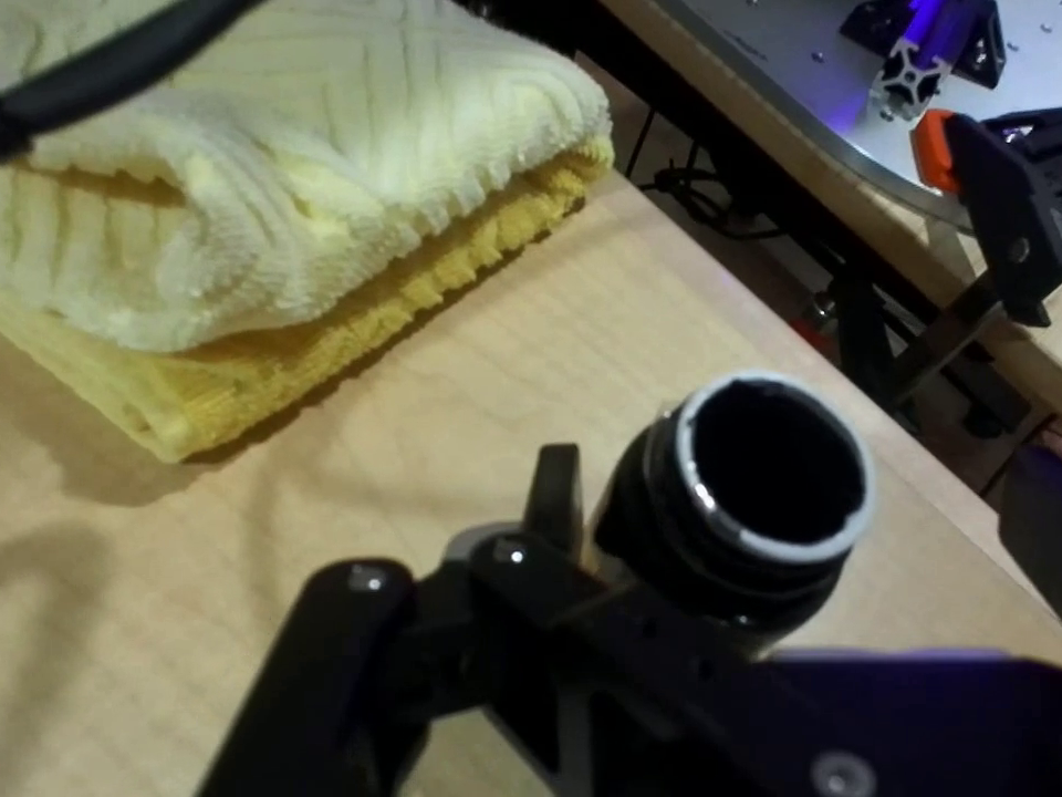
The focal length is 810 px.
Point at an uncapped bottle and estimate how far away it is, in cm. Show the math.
Location: (715, 548)
Opposite edges: (647, 428), (842, 568)
Apparent span = √((842 - 647)² + (568 - 428)²) = 240 px
True span ≈ 4.1 cm
Depth = focal length × true span / apparent span = 810 × 4.1 / 240 = 13.8 cm
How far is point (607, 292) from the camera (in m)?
0.259
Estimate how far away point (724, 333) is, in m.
0.264
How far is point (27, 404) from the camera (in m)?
0.190
